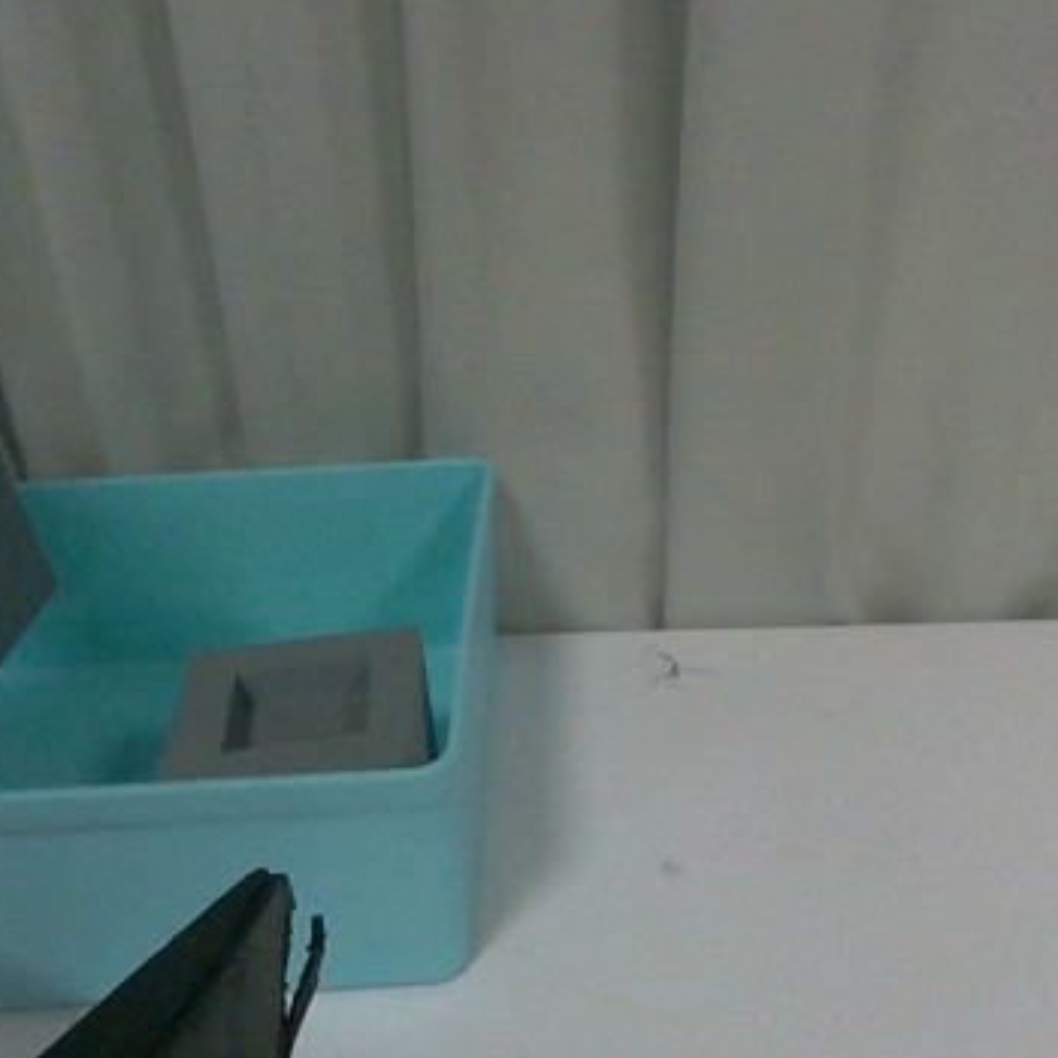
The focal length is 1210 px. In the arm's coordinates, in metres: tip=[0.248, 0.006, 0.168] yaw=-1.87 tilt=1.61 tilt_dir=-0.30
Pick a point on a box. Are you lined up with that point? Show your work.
Box: at (31, 860)
Going straight down, the gripper lands: below the image
Error right in the image ≈ -0.203 m
Error up in the image ≈ 0.218 m
Image right, in the arm's axes = (cos(yaw), sin(yaw)) = (cos(-1.87), sin(-1.87)) = (-0.295, -0.956)
Image up, in the arm's axes = (-sin(yaw), cos(yaw)) = (0.956, -0.295)
Move = error right × image right + error up × image up = -0.203 × (-0.295, -0.956) + 0.218 × (0.956, -0.295) = (0.268, 0.130) m
Goal = tip + move = (0.248, 0.006) + (0.268, 0.130) = (0.516, 0.136) m
Distance to move = √(0.268² + 0.130²) = 0.298 m
Lined up (within 0.02 m)? 0.298 ≥ 0.02, so no
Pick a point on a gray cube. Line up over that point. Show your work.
Gray cube: at (324, 702)
Going straight down, the gripper lands: below the image
Error right in the image ≈ -0.129 m
Error up in the image ≈ 0.303 m
Image right, in the arm's axes = (cos(yaw), sin(yaw)) = (cos(-1.87), sin(-1.87)) = (-0.295, -0.956)
Image up, in the arm's axes = (-sin(yaw), cos(yaw)) = (0.956, -0.295)
Move = error right × image right + error up × image up = -0.129 × (-0.295, -0.956) + 0.303 × (0.956, -0.295) = (0.328, 0.034) m
Goal = tip + move = (0.248, 0.006) + (0.328, 0.034) = (0.576, 0.040) m
Distance to move = √(0.328² + 0.034²) = 0.330 m
Already lined up (within 0.02 m)? 0.330 ≥ 0.02, so no
